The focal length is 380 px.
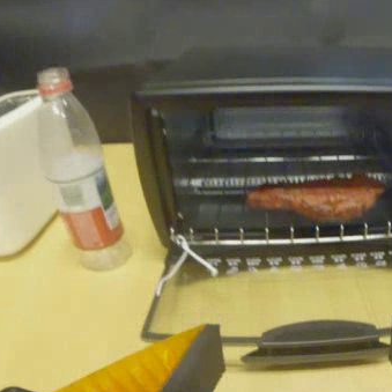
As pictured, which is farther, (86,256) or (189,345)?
(86,256)

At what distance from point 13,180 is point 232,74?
0.310 meters

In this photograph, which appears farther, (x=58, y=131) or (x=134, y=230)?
(x=134, y=230)

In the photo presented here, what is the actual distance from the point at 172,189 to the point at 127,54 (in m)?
0.382

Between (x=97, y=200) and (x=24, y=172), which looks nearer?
(x=97, y=200)

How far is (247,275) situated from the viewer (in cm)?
38.4

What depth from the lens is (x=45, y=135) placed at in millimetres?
340

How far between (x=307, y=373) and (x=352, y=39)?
23.21 inches

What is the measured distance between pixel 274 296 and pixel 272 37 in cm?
48.2

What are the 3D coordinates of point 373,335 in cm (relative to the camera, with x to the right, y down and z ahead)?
(13.0, 12.9, 24.7)

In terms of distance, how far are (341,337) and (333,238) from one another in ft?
0.447

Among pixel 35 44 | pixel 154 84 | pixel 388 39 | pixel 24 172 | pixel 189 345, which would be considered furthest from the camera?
pixel 35 44

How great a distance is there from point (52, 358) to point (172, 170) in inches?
9.79

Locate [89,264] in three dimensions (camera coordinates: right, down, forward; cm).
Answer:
(-13.1, 9.3, 43.1)

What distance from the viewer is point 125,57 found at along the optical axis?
628 millimetres

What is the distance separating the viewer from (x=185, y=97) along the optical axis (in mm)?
306

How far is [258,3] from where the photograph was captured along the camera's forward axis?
1.795 feet

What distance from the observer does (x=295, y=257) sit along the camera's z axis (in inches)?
15.22

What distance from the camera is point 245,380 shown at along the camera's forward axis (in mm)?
269

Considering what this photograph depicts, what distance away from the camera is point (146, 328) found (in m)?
0.334

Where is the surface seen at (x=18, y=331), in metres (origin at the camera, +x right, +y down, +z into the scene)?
(-0.201, 0.165, 0.346)

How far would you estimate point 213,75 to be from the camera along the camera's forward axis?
32.6cm

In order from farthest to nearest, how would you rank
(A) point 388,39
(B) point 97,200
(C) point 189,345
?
1. (A) point 388,39
2. (B) point 97,200
3. (C) point 189,345
